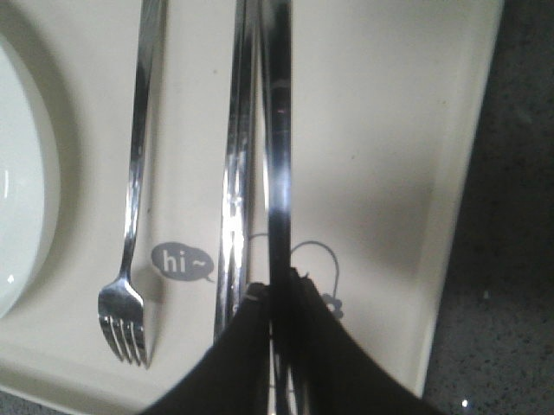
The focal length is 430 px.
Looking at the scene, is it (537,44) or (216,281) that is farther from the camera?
(216,281)

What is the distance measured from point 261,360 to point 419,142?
11.6cm

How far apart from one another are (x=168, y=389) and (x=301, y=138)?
141 mm

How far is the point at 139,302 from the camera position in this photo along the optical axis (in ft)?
0.636

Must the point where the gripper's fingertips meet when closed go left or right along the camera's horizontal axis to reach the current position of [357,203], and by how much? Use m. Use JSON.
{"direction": "right", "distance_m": 0.031}

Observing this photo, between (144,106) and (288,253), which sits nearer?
(288,253)

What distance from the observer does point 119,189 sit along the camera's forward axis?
0.670ft

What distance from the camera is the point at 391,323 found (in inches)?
7.06

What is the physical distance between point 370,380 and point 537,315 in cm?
13.1

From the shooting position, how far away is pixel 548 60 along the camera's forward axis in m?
0.154

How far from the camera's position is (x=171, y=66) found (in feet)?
0.619

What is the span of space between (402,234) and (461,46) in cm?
7.4

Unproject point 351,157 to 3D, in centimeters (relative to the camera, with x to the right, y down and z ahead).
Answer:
(3.1, -1.6, 17.4)

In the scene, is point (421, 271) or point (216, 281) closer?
point (421, 271)

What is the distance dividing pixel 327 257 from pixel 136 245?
9.3 centimetres

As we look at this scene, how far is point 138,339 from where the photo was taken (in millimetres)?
203

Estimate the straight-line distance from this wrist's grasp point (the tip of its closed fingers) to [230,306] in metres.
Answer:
0.086

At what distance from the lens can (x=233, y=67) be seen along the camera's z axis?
0.181 m

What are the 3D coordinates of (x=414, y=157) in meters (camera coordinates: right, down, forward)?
(0.055, -0.016, 0.168)

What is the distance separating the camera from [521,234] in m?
0.163

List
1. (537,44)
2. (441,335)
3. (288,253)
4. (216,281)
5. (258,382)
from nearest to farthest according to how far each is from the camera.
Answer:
(258,382), (288,253), (537,44), (441,335), (216,281)

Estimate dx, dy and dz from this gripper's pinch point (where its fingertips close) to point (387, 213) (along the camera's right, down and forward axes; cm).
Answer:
(4.3, -2.5, 5.7)

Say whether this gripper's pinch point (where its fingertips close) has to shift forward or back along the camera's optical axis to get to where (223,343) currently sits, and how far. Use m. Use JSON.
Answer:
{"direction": "back", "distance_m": 0.034}

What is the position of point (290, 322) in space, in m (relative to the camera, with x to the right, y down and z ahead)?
(0.004, 0.031, 0.105)

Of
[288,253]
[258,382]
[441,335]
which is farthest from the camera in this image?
[441,335]

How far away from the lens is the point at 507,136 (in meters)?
0.160

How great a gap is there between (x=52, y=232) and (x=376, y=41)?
6.61 inches
